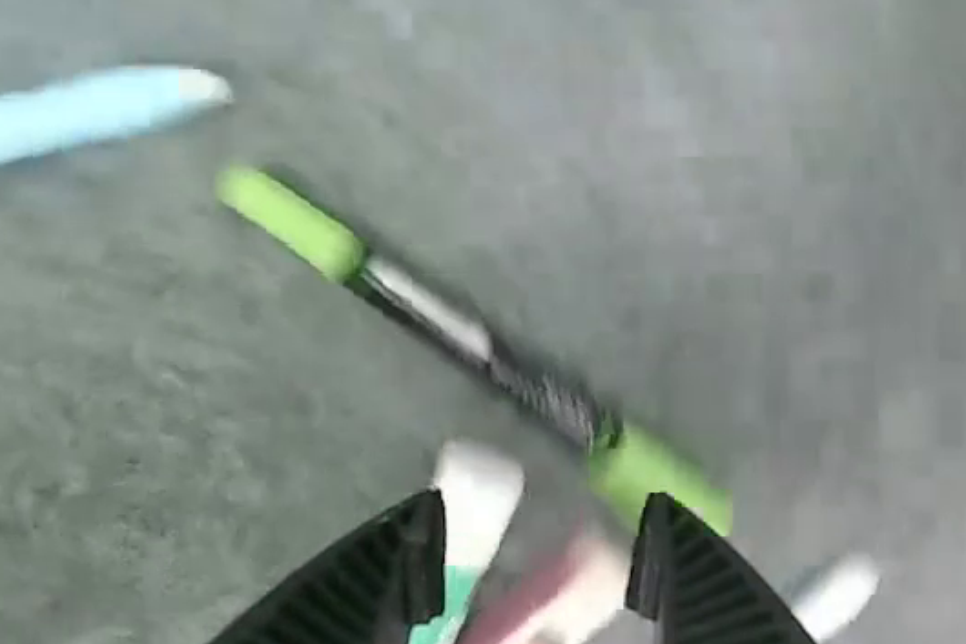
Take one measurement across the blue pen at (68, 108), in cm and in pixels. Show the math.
Real size ≈ 1.2 cm
Opposite edges: (62, 80), (77, 146)
Size in pixels = √((77 − 62)² + (146 − 80)²) = 68 px
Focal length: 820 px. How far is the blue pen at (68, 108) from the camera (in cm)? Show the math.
Distance from the camera = focal length × real size / size in pixels = 820 × 1.2 / 68 = 14.5 cm
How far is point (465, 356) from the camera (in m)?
0.183
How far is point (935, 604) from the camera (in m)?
0.250
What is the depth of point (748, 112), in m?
0.181
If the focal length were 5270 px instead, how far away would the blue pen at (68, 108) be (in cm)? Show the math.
Distance from the camera = focal length × real size / size in pixels = 5270 × 1.2 / 68 = 93.0 cm
